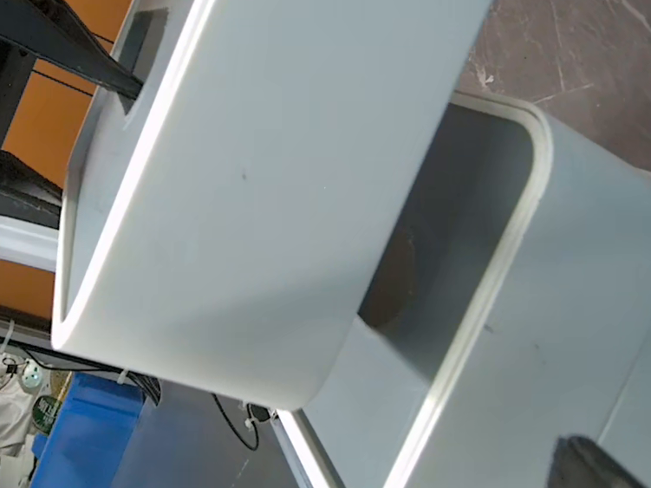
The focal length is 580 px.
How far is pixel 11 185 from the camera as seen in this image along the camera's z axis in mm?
222

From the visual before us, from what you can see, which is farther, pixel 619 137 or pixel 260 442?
pixel 260 442

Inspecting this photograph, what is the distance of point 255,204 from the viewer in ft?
0.405

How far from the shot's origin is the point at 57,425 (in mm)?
835

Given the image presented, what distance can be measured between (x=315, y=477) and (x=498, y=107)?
119mm

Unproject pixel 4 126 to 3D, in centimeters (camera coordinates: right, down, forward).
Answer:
(-15.1, -5.1, 25.5)

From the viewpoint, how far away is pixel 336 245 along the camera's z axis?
13.4cm

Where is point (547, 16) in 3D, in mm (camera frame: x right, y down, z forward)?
(158, -155, 418)

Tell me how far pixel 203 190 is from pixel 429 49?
57 millimetres

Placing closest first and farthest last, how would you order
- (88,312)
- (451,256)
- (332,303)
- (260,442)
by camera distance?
(88,312) → (332,303) → (451,256) → (260,442)

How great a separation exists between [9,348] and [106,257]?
2.564ft

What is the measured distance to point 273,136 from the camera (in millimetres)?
120

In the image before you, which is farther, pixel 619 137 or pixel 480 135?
pixel 619 137

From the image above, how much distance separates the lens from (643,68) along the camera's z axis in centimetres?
34.9

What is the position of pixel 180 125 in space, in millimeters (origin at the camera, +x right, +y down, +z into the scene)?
(-29, -22, 111)

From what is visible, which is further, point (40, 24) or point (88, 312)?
point (40, 24)

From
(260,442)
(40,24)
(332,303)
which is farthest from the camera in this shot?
(260,442)

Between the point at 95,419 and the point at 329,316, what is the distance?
32.07 inches

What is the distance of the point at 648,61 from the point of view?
345mm

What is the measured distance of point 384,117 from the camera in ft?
0.420

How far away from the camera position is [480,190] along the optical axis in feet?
0.551

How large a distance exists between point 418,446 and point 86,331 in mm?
90

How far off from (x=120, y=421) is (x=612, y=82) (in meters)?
0.767
